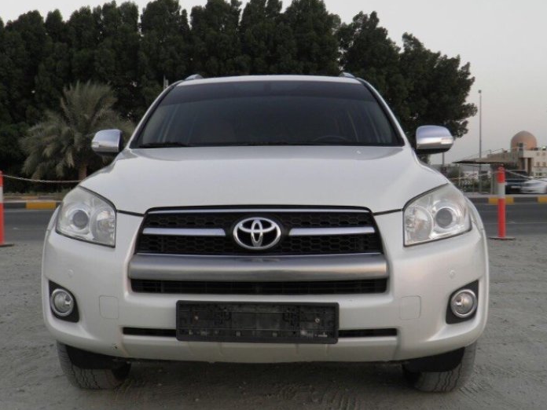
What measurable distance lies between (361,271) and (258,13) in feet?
105

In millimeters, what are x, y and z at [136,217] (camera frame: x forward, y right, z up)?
(2511, -496, -44)

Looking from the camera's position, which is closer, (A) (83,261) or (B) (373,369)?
(A) (83,261)

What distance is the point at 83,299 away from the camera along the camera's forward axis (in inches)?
99.0

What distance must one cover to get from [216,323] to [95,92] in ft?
81.4

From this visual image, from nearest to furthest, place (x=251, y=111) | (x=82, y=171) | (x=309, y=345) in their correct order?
(x=309, y=345) < (x=251, y=111) < (x=82, y=171)

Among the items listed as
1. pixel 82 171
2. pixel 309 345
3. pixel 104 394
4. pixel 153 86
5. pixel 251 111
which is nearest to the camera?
pixel 309 345

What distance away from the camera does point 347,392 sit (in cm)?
303

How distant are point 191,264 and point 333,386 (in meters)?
1.09

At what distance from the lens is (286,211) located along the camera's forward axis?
8.07 ft

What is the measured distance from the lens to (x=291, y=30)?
32218 mm

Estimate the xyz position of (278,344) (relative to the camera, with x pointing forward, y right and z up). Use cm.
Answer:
(240, 2, -48)

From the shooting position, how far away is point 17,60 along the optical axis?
3143cm

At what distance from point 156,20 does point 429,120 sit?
1443 cm

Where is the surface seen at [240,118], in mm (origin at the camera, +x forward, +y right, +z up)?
(3728, -175, 460)

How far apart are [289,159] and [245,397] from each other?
103 centimetres

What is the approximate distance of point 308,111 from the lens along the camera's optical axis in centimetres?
382

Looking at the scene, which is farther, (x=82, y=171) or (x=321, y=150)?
(x=82, y=171)

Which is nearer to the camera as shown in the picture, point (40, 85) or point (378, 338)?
point (378, 338)

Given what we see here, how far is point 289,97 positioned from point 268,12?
99.9 feet

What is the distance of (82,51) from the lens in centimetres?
3115

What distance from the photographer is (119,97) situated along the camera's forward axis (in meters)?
31.5

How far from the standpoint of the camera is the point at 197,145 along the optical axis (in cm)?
343
